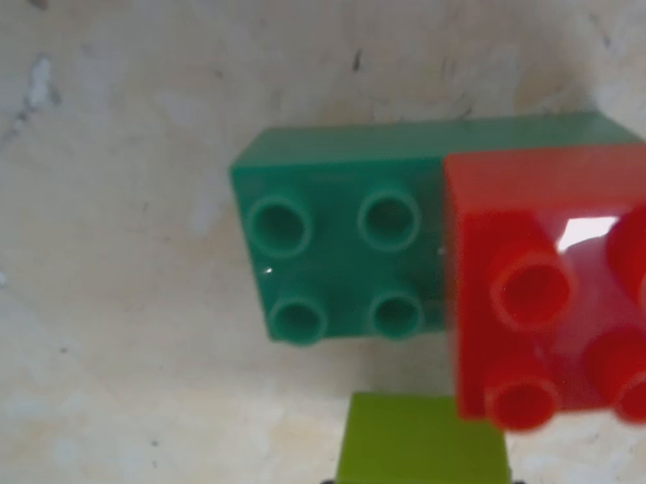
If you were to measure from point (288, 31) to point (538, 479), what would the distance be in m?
0.12

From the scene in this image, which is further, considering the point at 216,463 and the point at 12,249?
the point at 216,463

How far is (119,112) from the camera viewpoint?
84mm

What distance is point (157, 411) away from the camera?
4.68 inches

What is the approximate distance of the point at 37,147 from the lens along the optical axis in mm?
89

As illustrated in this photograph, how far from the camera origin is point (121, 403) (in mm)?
119

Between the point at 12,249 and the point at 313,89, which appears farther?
the point at 12,249

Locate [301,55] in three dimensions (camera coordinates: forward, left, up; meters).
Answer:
(0.074, 0.003, 0.029)

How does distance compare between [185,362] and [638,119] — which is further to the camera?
[185,362]

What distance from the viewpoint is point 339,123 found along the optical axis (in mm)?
78

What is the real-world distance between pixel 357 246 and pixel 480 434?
48mm

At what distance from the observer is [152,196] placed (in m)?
0.09

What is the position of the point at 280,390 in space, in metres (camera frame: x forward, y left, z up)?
(0.111, 0.009, -0.034)

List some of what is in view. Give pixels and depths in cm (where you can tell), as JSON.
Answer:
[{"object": "dark green brick", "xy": [339, 253], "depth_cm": 6.8}, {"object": "table", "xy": [40, 306], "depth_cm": 10.7}, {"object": "small lime brick", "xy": [424, 451], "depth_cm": 8.4}, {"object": "red brick", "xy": [584, 298]}]

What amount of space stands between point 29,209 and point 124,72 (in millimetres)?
34

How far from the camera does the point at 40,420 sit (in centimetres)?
12.5

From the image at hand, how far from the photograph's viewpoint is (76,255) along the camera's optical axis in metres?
0.10

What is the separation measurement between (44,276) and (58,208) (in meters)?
0.02
